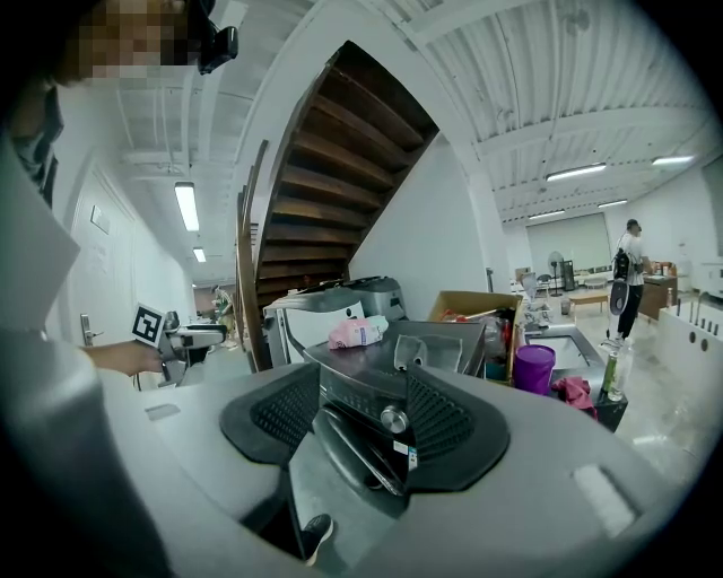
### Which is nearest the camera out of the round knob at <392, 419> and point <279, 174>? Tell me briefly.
Looks like the round knob at <392, 419>.

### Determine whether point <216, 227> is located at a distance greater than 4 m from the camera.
no

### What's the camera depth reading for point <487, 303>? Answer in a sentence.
The depth is 0.98 m.

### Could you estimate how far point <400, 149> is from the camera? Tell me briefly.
Approximately 1.41 m.

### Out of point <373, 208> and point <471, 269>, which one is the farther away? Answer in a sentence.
Point <373, 208>, it's more distant.

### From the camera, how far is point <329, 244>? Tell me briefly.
Roughly 2.06 m.

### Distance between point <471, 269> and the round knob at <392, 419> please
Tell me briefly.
Approximately 1.49 m.

